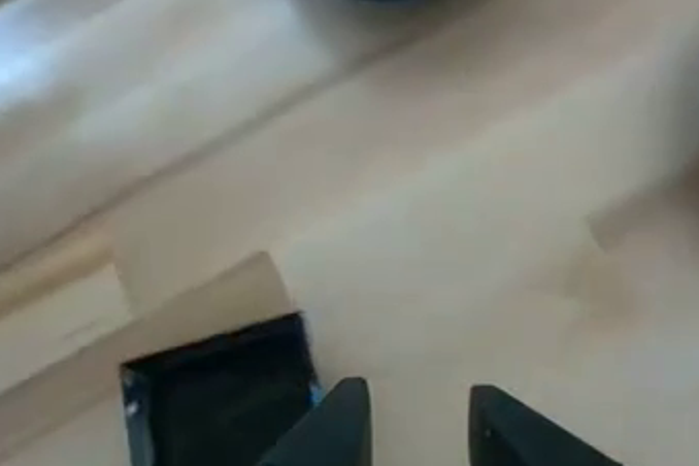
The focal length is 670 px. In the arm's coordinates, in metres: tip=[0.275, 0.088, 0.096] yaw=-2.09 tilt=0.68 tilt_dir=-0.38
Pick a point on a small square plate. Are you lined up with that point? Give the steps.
Small square plate: pixel (221, 413)
Where the gripper would land, going straight down: (434, 459)
Error right in the image ~ -0.064 m
Error up in the image ~ 0.014 m
Image right, in the arm's axes = (cos(yaw), sin(yaw)) = (cos(-2.09), sin(-2.09)) = (-0.496, -0.868)
Image up, in the arm's axes = (-sin(yaw), cos(yaw)) = (0.868, -0.496)
Move = error right * image right + error up * image up = -0.064 * (-0.496, -0.868) + 0.014 * (0.868, -0.496) = (0.044, 0.049) m
Goal = tip + move = (0.275, 0.088) + (0.044, 0.049) = (0.319, 0.137) m
Length of the move = sqrt(0.044**2 + 0.049**2) = 0.066 m
Lined up (within 0.02 m)? 0.066 >= 0.02, so no
